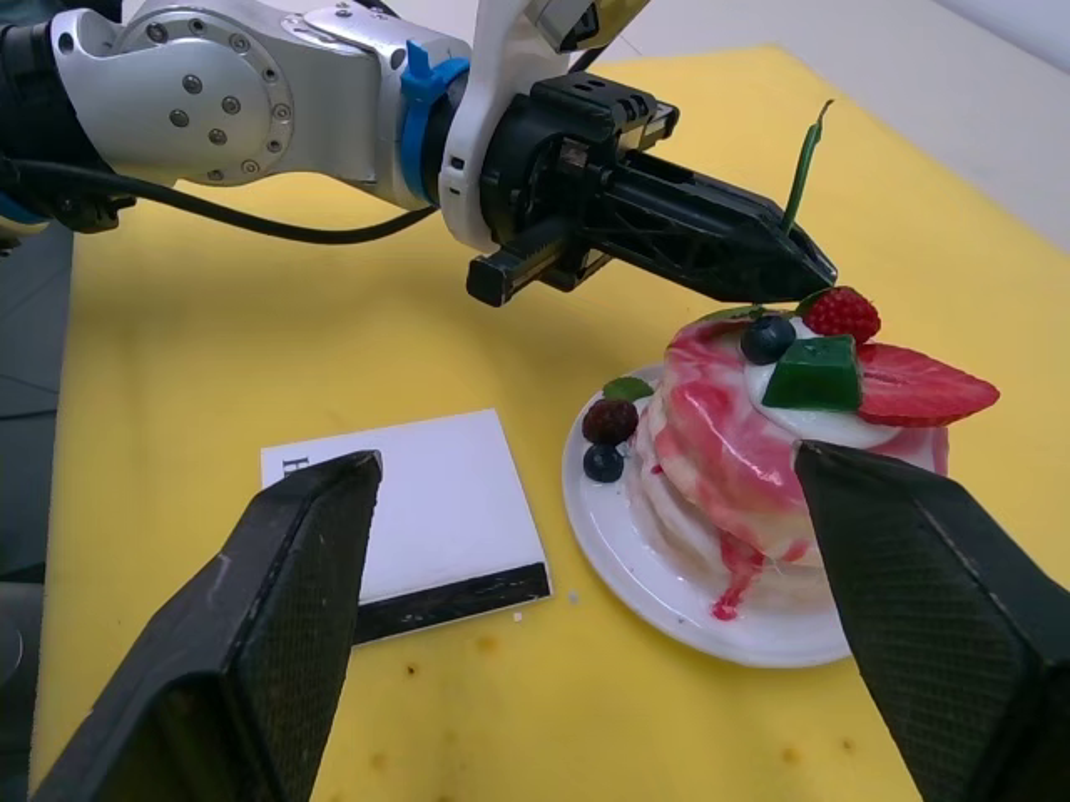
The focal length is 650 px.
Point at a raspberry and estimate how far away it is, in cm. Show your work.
Position in the image: (841, 309)
Edge pixels: (818, 298), (869, 339)
Size in pixels = sqrt((869 - 818)**2 + (339 - 298)**2) = 65 px
Physical size ~ 1.8 cm
Distance from the camera = focal length * physical size / size in pixels = 650 * 1.8 / 65 = 18.0 cm
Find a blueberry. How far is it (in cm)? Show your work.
Position in the image: (771, 335)
Edge pixels: (746, 358), (787, 318)
Size in pixels = sqrt((787 - 746)**2 + (358 - 318)**2) = 57 px
Physical size ~ 1.5 cm
Distance from the camera = focal length * physical size / size in pixels = 650 * 1.5 / 57 = 17.1 cm
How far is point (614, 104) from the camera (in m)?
0.19
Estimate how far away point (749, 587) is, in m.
0.19
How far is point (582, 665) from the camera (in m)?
0.19
